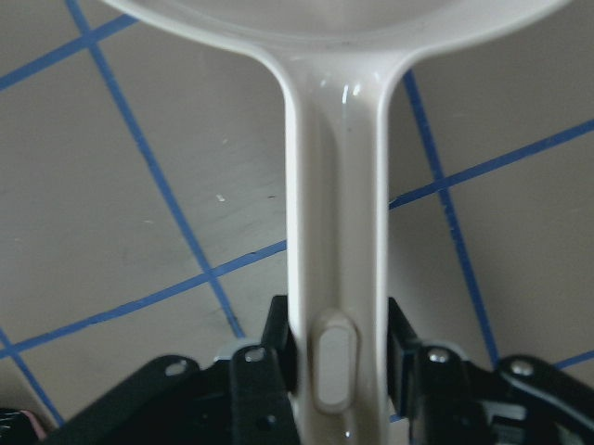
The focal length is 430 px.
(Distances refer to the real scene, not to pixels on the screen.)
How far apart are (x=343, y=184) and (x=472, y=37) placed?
0.068 m

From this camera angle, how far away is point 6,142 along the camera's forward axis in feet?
1.250

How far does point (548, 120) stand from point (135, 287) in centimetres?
40.2

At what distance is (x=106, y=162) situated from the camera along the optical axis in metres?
0.373

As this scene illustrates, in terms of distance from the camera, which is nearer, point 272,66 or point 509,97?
point 272,66

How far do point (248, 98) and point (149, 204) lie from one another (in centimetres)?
12.8

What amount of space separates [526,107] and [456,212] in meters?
0.106

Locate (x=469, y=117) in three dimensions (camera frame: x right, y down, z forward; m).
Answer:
(0.143, -0.089, 0.364)

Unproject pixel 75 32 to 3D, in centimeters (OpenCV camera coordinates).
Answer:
(-18.7, -15.7, 35.5)

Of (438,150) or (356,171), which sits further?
(438,150)

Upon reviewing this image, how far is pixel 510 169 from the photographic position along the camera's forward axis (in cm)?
38.1

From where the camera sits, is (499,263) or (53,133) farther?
(499,263)

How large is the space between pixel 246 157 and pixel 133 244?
0.133 meters

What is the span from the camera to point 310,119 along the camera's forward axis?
136mm

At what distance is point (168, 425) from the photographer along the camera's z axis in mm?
97

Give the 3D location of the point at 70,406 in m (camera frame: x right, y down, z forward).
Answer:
(-0.243, 0.195, 0.450)

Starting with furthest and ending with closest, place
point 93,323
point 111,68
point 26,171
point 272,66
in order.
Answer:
point 93,323, point 26,171, point 111,68, point 272,66

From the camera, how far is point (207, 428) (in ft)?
0.338

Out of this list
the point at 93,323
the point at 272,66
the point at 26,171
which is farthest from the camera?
the point at 93,323

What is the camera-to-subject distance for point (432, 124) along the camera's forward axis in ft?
1.200

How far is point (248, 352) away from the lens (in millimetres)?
107

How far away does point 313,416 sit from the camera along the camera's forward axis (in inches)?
5.61

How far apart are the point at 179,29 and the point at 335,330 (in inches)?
4.54
